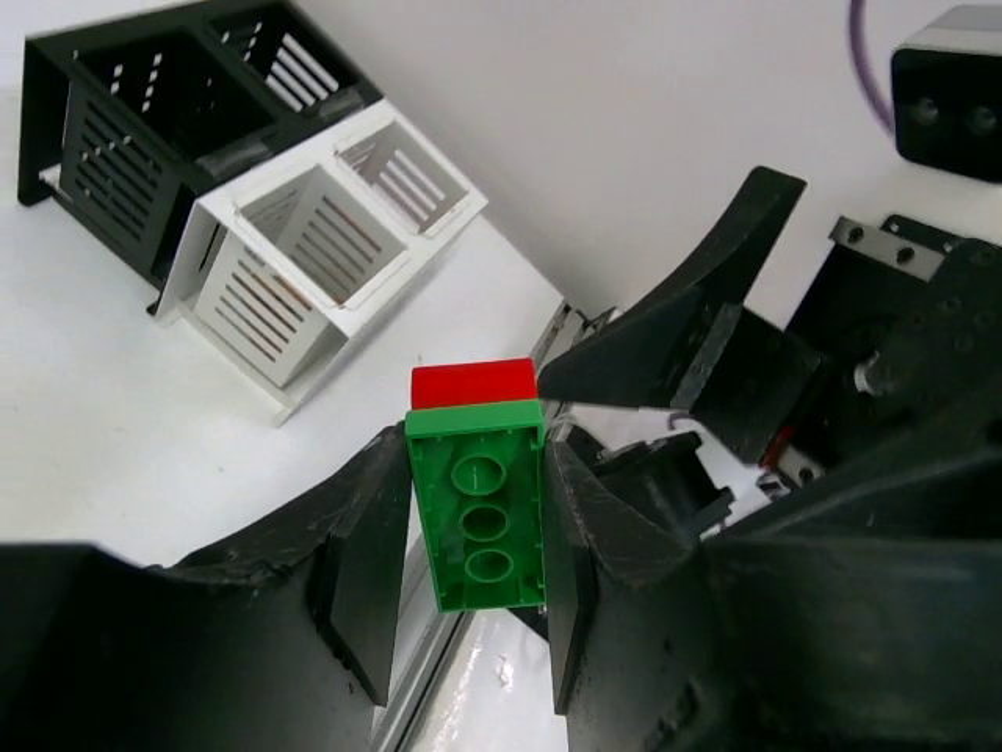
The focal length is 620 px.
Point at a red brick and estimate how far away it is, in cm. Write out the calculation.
Location: (473, 381)
Edge pixels: (411, 388), (535, 377)
Apparent size = sqrt((535 - 411)**2 + (388 - 377)**2) = 124 px
True size ~ 3.2 cm
Distance from the camera = focal length * true size / apparent size = 620 * 3.2 / 124 = 16.0 cm
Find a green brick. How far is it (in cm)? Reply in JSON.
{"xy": [479, 525], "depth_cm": 16.0}
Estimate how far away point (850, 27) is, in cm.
48.8
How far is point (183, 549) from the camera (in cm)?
36.0
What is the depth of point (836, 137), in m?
0.538
